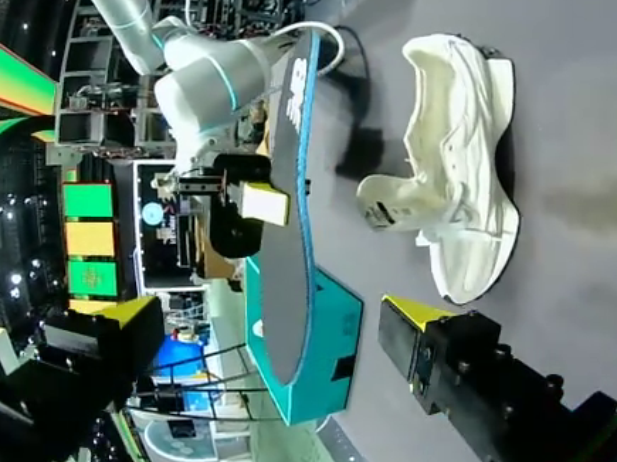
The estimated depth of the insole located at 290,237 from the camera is 0.200 meters.
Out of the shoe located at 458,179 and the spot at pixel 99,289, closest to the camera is the shoe located at 458,179.
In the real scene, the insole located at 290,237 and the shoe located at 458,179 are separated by 0.158 meters, point to point.
